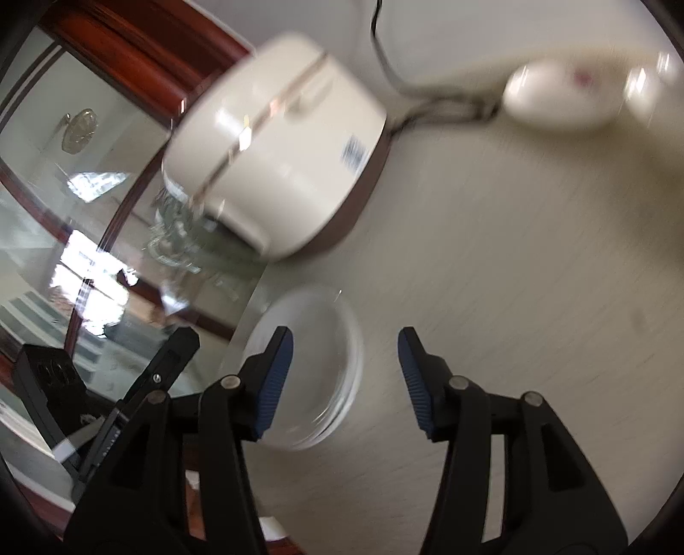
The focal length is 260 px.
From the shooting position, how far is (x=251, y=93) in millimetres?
187

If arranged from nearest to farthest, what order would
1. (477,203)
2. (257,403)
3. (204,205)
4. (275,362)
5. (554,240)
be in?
(257,403), (275,362), (554,240), (477,203), (204,205)

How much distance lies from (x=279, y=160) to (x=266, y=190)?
0.102 ft

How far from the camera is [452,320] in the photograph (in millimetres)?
174

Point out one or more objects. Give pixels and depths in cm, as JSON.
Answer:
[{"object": "pale speckled stone counter", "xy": [513, 278], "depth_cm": 15.4}]

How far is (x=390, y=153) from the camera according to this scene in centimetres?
33.9

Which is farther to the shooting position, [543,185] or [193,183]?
[193,183]

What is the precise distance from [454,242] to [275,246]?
0.620ft

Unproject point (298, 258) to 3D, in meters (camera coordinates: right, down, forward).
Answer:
(-0.055, -0.015, 0.346)

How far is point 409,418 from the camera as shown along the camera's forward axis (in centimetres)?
16.5

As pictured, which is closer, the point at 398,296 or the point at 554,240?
the point at 554,240

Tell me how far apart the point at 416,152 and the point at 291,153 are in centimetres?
16.7

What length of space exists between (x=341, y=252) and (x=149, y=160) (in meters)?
0.47

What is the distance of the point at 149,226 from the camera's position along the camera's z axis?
0.47m

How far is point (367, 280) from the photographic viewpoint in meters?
0.26

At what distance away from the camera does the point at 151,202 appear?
458 mm

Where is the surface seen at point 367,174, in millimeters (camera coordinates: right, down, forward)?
(34, -114, 298)

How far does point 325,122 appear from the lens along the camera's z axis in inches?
9.33
